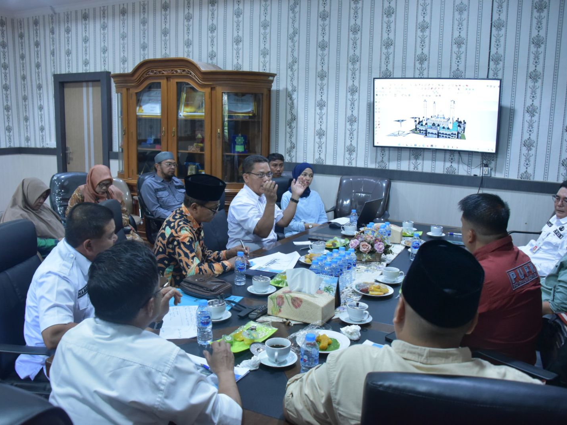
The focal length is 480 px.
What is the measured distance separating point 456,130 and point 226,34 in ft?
9.37

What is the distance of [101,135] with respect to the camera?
260 inches

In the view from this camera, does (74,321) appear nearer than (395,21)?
Yes

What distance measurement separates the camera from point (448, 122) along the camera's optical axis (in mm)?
4617

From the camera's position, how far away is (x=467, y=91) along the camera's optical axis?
177 inches

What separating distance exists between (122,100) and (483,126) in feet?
13.1

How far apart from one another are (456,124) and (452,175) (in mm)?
492

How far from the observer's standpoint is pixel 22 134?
24.1ft

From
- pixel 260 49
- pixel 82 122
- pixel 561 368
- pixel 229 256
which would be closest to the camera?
pixel 561 368

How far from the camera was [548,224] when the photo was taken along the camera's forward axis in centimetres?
351

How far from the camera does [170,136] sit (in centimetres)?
539

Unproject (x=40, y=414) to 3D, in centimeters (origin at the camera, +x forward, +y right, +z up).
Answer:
(56, -28, -23)

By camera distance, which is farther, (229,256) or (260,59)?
(260,59)

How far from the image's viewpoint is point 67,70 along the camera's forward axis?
6.81m

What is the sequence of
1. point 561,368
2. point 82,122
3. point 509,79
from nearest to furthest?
point 561,368, point 509,79, point 82,122

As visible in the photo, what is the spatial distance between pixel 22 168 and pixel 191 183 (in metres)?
5.99

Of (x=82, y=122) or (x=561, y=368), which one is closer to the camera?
(x=561, y=368)

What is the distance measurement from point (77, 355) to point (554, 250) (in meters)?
3.15

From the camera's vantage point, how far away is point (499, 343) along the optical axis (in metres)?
1.77

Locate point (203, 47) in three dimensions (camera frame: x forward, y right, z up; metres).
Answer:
(5.80, -0.95, 1.97)

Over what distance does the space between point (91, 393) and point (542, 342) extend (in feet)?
5.83

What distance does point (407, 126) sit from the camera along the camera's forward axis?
4799mm

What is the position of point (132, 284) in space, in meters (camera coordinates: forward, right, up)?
(1.28, -0.40, -0.19)
